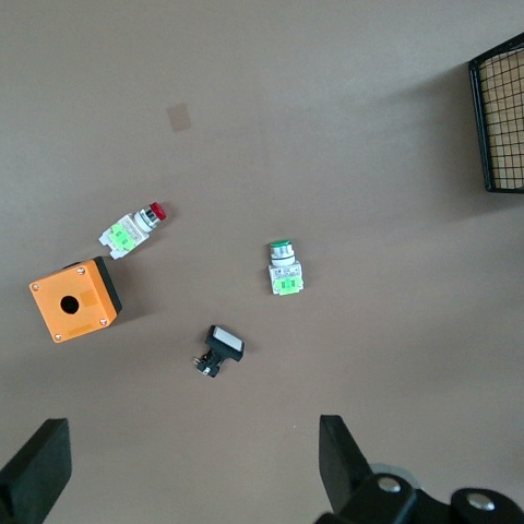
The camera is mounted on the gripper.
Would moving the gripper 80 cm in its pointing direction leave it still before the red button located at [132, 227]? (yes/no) no
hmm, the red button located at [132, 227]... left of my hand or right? left
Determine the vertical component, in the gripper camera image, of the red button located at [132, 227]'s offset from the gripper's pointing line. 8 cm up
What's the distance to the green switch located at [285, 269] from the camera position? 51 cm
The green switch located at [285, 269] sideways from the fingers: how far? 8 cm to the right
